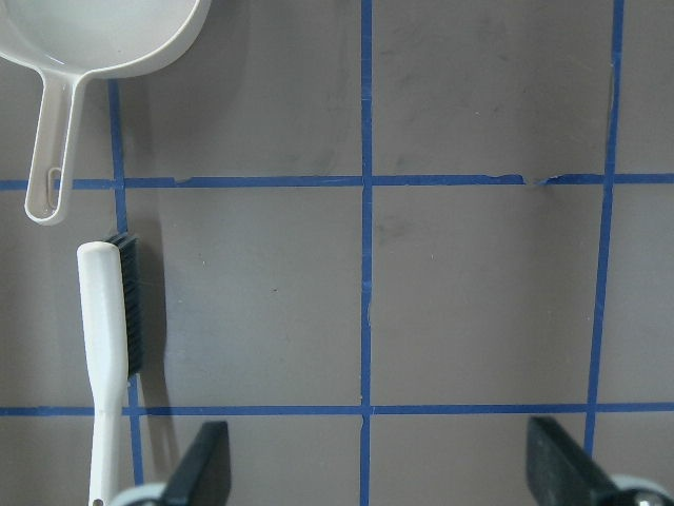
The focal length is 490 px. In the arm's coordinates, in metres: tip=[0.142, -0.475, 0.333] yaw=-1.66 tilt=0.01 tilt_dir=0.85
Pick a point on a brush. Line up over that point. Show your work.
Brush: pixel (106, 263)
Going straight down, the gripper lands at: (356, 282)
Gap right in the picture ≈ -0.224 m
Gap up in the picture ≈ 0.030 m
Picture right, in the arm's axes = (cos(yaw), sin(yaw)) = (cos(-1.66), sin(-1.66)) = (-0.089, -0.996)
Picture up, in the arm's axes = (-sin(yaw), cos(yaw)) = (0.996, -0.089)
Move = gap right × picture right + gap up × picture up = -0.224 × (-0.089, -0.996) + 0.030 × (0.996, -0.089) = (0.050, 0.220) m
New position = tip + move = (0.142, -0.475) + (0.050, 0.220) = (0.192, -0.255) m
Distance to move = √(0.050² + 0.220²) = 0.226 m
Lined up to begin with (within 0.02 m)? 0.226 ≥ 0.02, so no
